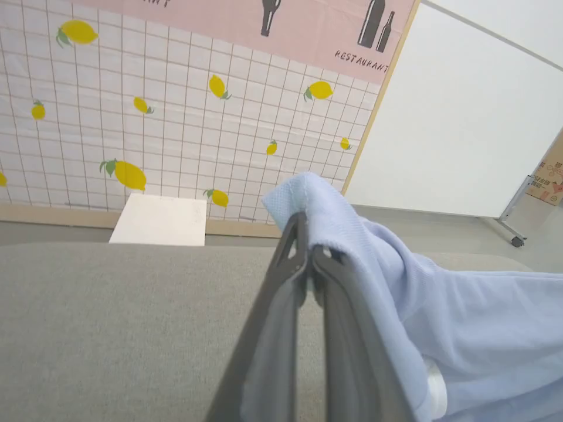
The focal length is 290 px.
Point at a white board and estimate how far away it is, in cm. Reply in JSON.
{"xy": [478, 103], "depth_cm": 112.0}
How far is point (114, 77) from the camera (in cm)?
64.3
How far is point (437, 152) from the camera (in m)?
1.201
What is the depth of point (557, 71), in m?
1.135
